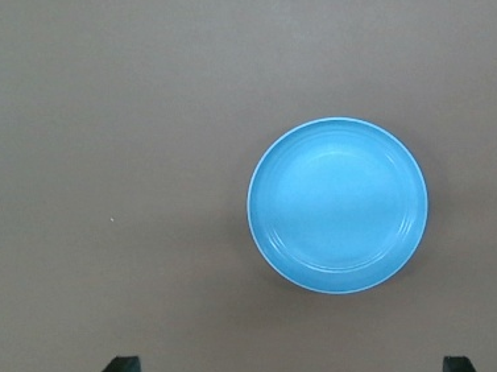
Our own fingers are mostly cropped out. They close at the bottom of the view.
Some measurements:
The arm's lateral step to align the jaws with the blue plate seen at [338, 191] is 2.3 centimetres right.
To line the gripper up with the blue plate seen at [338, 191] in its own frame, it must move 0.7 centimetres up.
